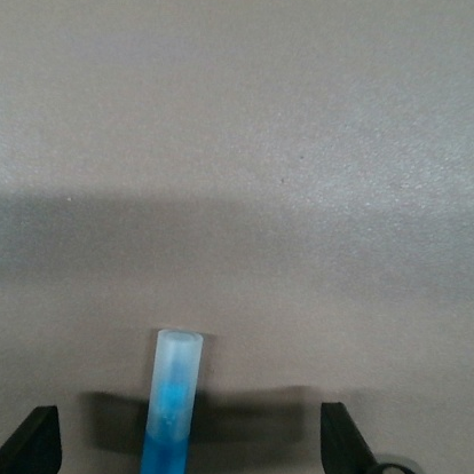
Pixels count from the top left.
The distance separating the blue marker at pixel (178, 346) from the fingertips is 3.1 cm.
